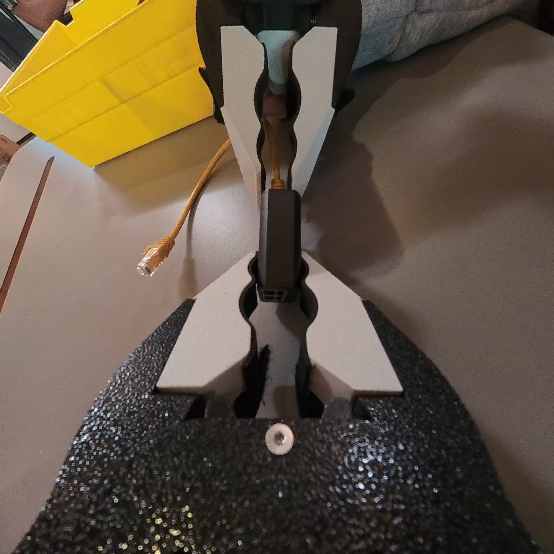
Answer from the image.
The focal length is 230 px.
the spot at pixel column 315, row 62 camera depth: 13.5cm.
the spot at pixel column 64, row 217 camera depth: 32.3cm.
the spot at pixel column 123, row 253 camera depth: 24.3cm.
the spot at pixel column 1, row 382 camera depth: 22.9cm.
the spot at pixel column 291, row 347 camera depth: 14.4cm.
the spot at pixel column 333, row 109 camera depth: 14.0cm.
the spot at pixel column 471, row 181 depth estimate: 14.4cm.
